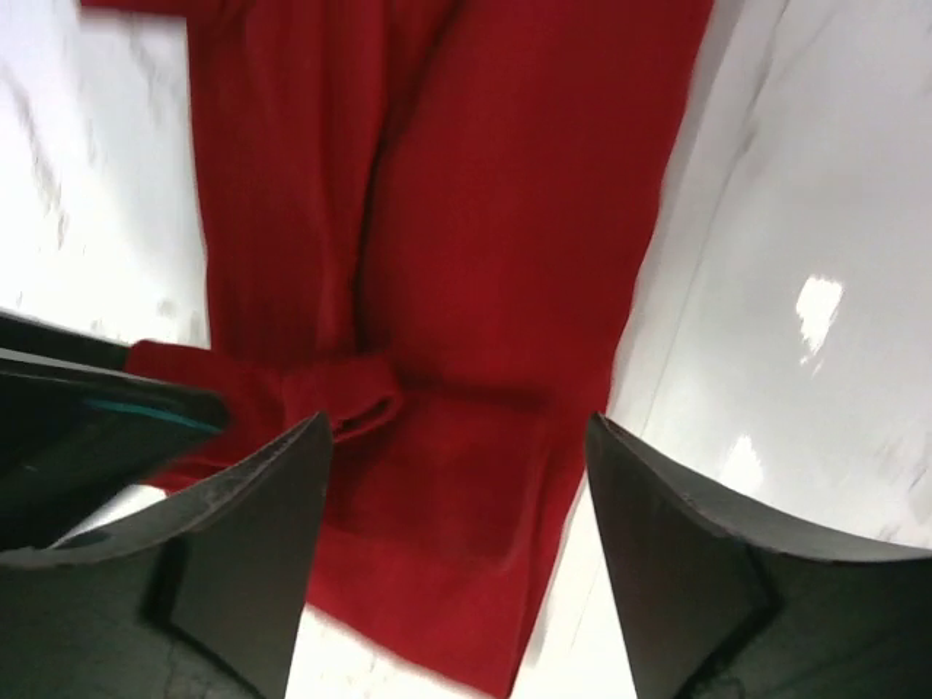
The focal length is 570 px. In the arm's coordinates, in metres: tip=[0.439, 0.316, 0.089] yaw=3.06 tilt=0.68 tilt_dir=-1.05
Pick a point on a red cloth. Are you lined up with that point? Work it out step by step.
Red cloth: pixel (428, 175)
Spot straight below the gripper: (531, 358)
Offset right in the image ~ -0.035 m
Offset up in the image ~ 0.062 m
Image right, in the arm's axes = (cos(yaw), sin(yaw)) = (cos(3.06), sin(3.06)) = (-0.997, 0.082)
Image up, in the arm's axes = (-sin(yaw), cos(yaw)) = (-0.082, -0.997)
Move = offset right * image right + offset up * image up = -0.035 * (-0.997, 0.082) + 0.062 * (-0.082, -0.997) = (0.030, -0.065) m
New position = tip + move = (0.439, 0.316) + (0.030, -0.065) = (0.469, 0.251) m
Distance to move = sqrt(0.030**2 + (-0.065)**2) = 0.072 m
Lined up (within 0.02 m)? 0.072 >= 0.02, so no
